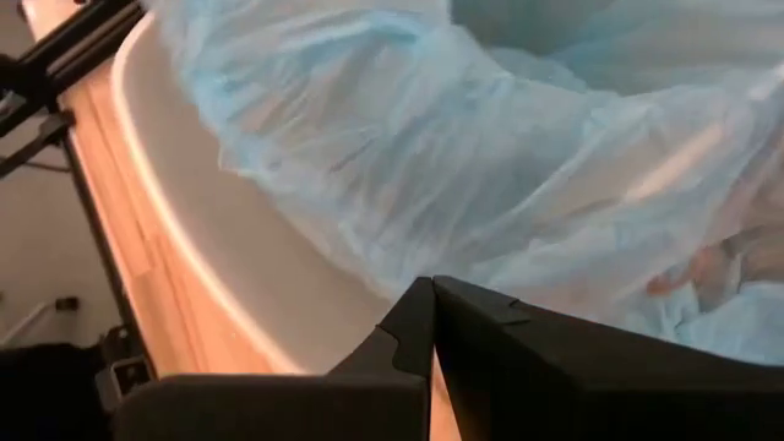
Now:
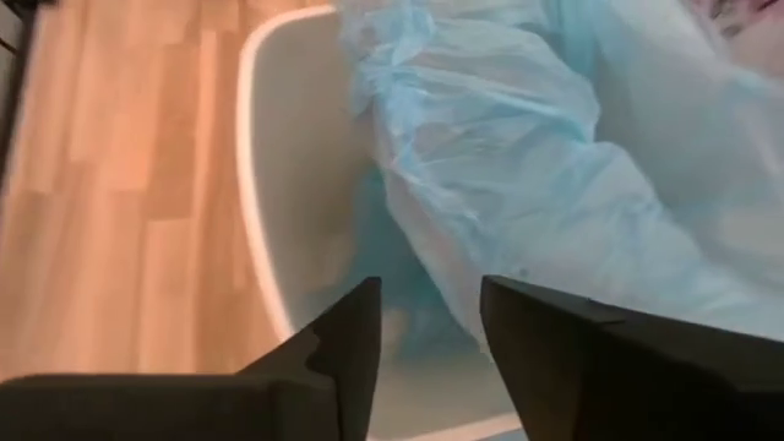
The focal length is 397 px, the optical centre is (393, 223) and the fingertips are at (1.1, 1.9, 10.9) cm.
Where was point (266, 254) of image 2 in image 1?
[209, 268]
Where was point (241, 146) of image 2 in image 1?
[150, 182]
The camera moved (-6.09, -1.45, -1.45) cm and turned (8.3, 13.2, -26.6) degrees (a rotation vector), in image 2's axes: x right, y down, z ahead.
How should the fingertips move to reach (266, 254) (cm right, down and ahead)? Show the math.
Match in image 1: (209, 268)
Lens distortion: small
Corrected for the turn = (209, 268) rotated by (-8.3, -13.2, 26.6) degrees = (67, 211)
Disparity in x = 67 - 266 = -199 px
Pixels from centre = 67 - 393 = -326 px
Depth = (focal length * move right - pixels from centre * move ahead) / disparity = (397 * (-6.09) - (-326) * (-1.45)) / (-199) = (-2417.73 - 472.7) / (-199) = -2890.43 / (-199) = 14.5 cm
Right of the camera = (x - centre x) * depth / focal length = (266 - 393) * 14.5 / 397 = -4.6 cm
Down from the camera = (y - centre y) * depth / focal length = (254 - 223) * 14.5 / 397 = 1.1 cm
From the fingertips = (right, down, depth) - fingertips = (-4.6, 1.1, 14.5) - (1.1, 1.9, 10.9) = (-5.7, -0.8, 3.6) cm
Between the fingers? no
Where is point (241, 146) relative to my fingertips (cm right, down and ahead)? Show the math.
Match in image 1: (150, 182)
Lens distortion: small
Corrected for the turn = (150, 182) rotated by (-8.3, -13.2, 26.6) degrees = (55, 92)
Disparity in x = 55 - 241 = -186 px
Pixels from centre = 55 - 393 = -338 px
Depth = (focal length * move right - pixels from centre * move ahead) / disparity = (397 * (-6.09) - (-338) * (-1.45)) / (-186) = (-2417.73 - 490.1) / (-186) = -2907.83 / (-186) = 15.6 cm
Right of the camera = (x - centre x) * depth / focal length = (241 - 393) * 15.6 / 397 = -6.0 cm
Down from the camera = (y - centre y) * depth / focal length = (146 - 223) * 15.6 / 397 = -3.0 cm
From the fingertips = (right, down, depth) - fingertips = (-6.0, -3.0, 15.6) - (1.1, 1.9, 10.9) = (-7.1, -4.9, 4.7) cm
Between the fingers? no
